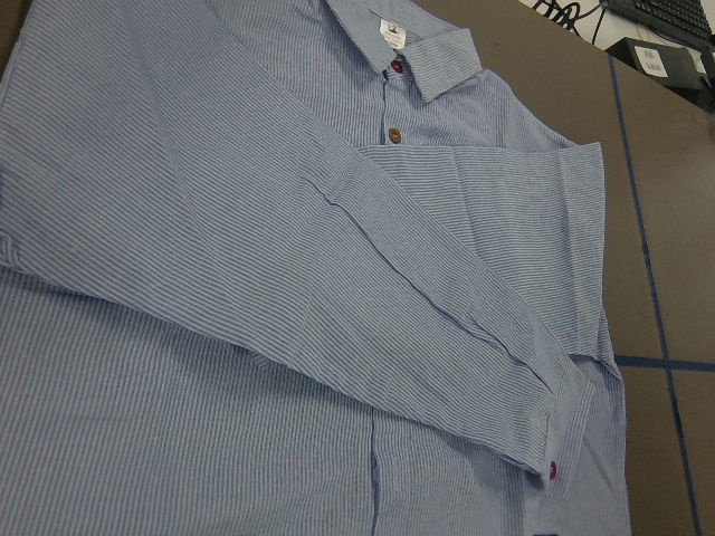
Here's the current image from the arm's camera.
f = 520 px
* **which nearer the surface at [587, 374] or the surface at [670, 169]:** The surface at [587, 374]
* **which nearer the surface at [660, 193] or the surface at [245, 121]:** The surface at [245, 121]
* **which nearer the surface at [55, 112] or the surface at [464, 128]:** The surface at [55, 112]
